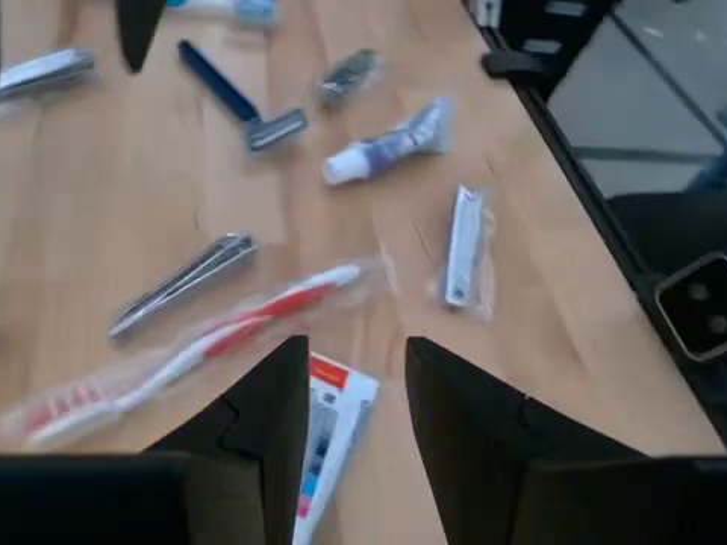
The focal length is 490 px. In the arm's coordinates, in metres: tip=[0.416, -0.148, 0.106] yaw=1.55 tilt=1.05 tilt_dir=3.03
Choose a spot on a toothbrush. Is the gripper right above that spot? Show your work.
Toothbrush: pixel (85, 407)
Going straight down, the gripper lands at: (298, 496)
Gap right in the picture ≈ -0.086 m
Gap up in the picture ≈ 0.026 m
Picture right, in the arm's axes = (cos(yaw), sin(yaw)) = (cos(1.55), sin(1.55)) = (0.021, 1.000)
Picture up, in the arm's axes = (-sin(yaw), cos(yaw)) = (-1.000, 0.021)
Move = gap right × picture right + gap up × picture up = -0.086 × (0.021, 1.000) + 0.026 × (-1.000, 0.021) = (-0.028, -0.085) m
Goal = tip + move = (0.416, -0.148) + (-0.028, -0.085) = (0.388, -0.233) m
Distance to move = √((-0.028)² + (-0.085)²) = 0.089 m
Lined up (within 0.02 m)? 0.089 ≥ 0.02, so no
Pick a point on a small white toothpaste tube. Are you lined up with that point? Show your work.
Small white toothpaste tube: pixel (421, 135)
Going straight down, the gripper lands at: (298, 496)
Gap right in the picture ≈ 0.065 m
Gap up in the picture ≈ 0.200 m
Picture right, in the arm's axes = (cos(yaw), sin(yaw)) = (cos(1.55), sin(1.55)) = (0.021, 1.000)
Picture up, in the arm's axes = (-sin(yaw), cos(yaw)) = (-1.000, 0.021)
Move = gap right × picture right + gap up × picture up = 0.065 × (0.021, 1.000) + 0.200 × (-1.000, 0.021) = (-0.199, 0.069) m
Goal = tip + move = (0.416, -0.148) + (-0.199, 0.069) = (0.217, -0.079) m
Distance to move = √((-0.199)² + 0.069²) = 0.211 m
Lined up (within 0.02 m)? 0.211 ≥ 0.02, so no
